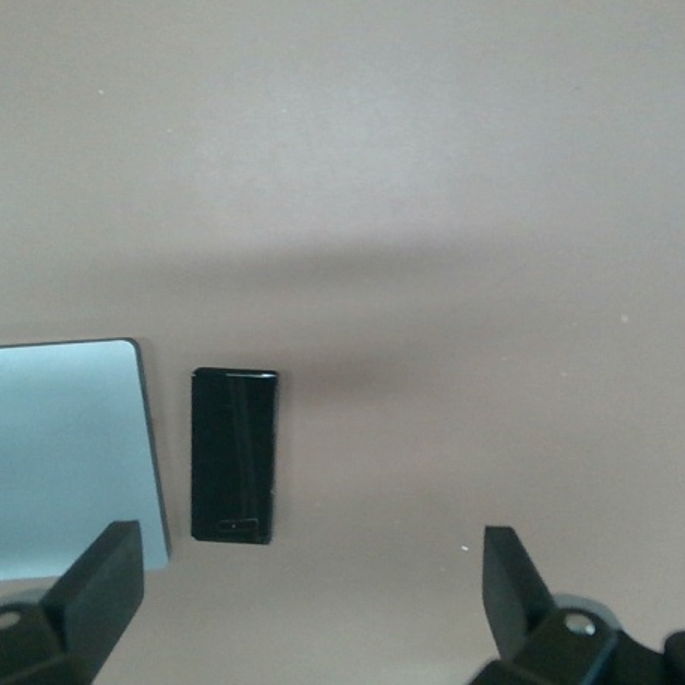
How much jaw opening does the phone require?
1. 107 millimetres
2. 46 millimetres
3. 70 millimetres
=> 3
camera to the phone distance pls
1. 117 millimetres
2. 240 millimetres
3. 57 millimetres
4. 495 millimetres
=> 4
